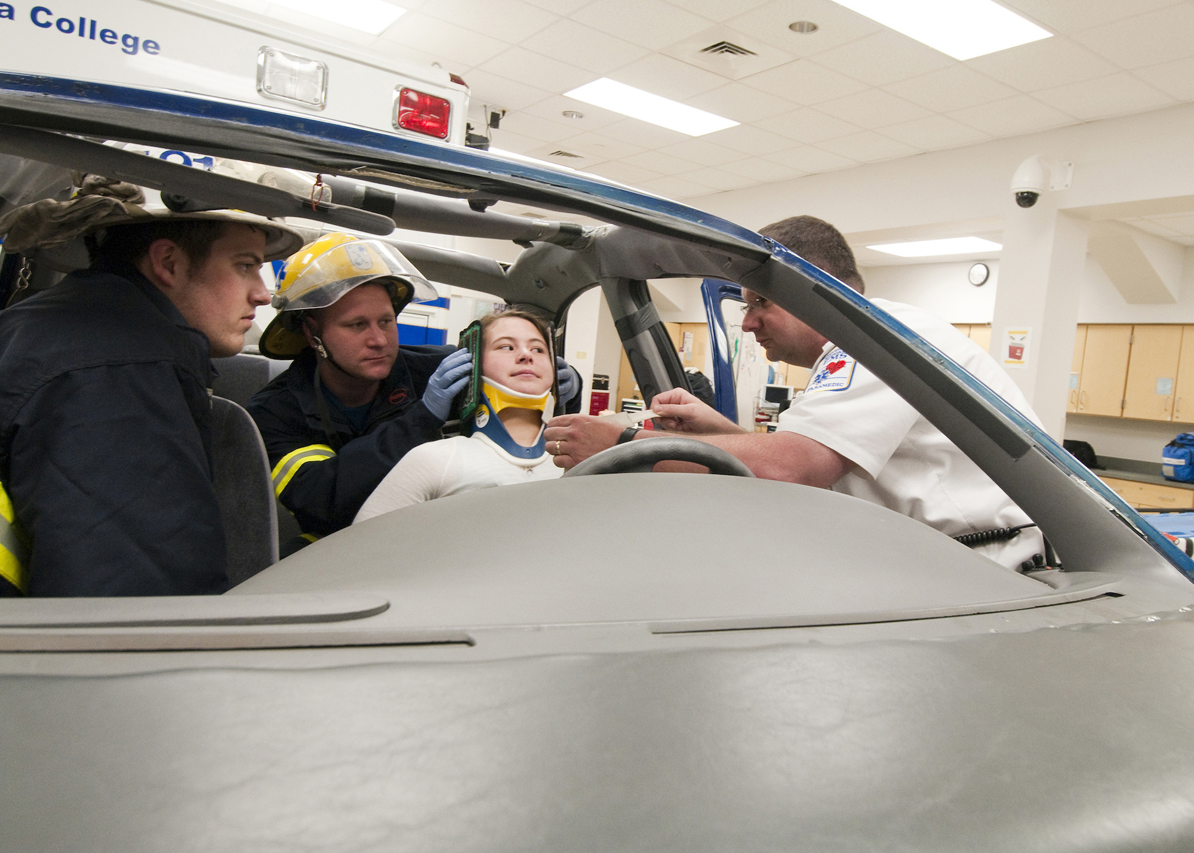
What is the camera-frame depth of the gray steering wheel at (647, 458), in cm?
126.9
